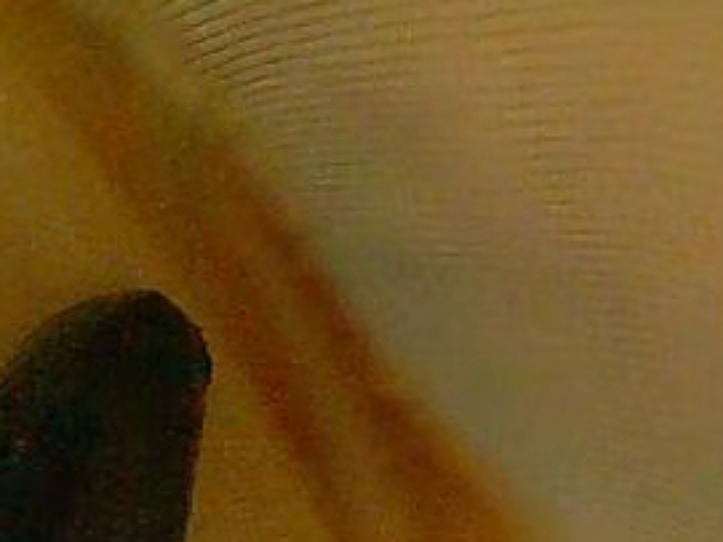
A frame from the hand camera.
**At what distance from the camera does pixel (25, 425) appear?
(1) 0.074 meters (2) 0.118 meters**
(1) 0.074 meters

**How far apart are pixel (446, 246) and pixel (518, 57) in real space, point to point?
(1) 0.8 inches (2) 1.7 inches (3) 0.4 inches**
(1) 0.8 inches

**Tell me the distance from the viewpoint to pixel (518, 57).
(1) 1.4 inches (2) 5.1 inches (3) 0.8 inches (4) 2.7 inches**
(4) 2.7 inches

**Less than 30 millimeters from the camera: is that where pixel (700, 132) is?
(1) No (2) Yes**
(1) No

